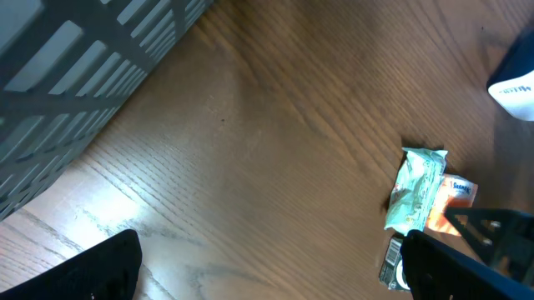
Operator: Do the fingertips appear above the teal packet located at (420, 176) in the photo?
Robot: No.
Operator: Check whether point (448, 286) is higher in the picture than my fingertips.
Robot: No.
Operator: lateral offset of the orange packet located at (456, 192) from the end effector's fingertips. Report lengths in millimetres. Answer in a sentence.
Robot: The left-right offset of the orange packet located at (456, 192) with respect to the end effector is 244 millimetres right.
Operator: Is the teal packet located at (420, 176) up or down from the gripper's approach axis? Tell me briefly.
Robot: Move the gripper down.
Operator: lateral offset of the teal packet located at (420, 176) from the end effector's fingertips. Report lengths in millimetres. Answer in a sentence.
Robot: The left-right offset of the teal packet located at (420, 176) with respect to the end effector is 188 millimetres right.
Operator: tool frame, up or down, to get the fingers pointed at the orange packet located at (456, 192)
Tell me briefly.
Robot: It's down.
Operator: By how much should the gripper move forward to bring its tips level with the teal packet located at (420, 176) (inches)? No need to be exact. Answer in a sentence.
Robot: Depth-wise, along the approach, the teal packet located at (420, 176) lies in front of the fingers by 9 inches.
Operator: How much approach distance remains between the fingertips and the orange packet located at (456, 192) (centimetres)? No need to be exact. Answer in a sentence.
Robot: The forward distance from the fingertips along the gripper's pointing direction to the orange packet located at (456, 192) is 22 centimetres.
